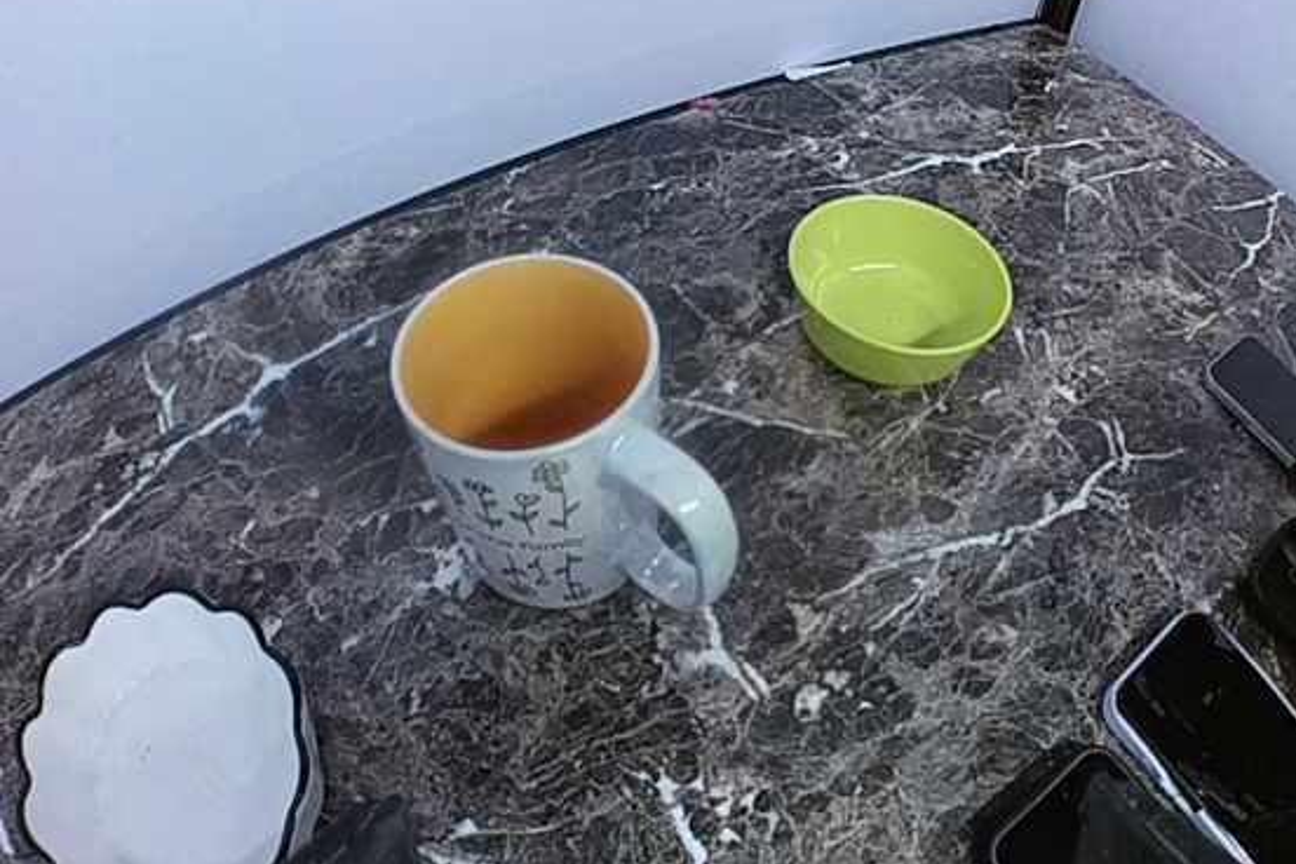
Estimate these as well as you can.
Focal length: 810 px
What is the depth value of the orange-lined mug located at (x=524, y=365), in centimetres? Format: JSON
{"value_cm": 30.2}

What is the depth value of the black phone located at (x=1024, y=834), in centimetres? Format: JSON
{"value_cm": 26.7}

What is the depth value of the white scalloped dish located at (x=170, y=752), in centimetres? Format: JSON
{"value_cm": 25.5}

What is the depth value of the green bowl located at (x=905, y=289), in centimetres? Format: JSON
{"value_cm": 43.0}

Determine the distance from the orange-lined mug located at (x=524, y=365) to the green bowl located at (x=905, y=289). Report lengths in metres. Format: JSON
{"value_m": 0.221}

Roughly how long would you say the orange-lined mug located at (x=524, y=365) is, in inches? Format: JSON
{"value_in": 5.2}

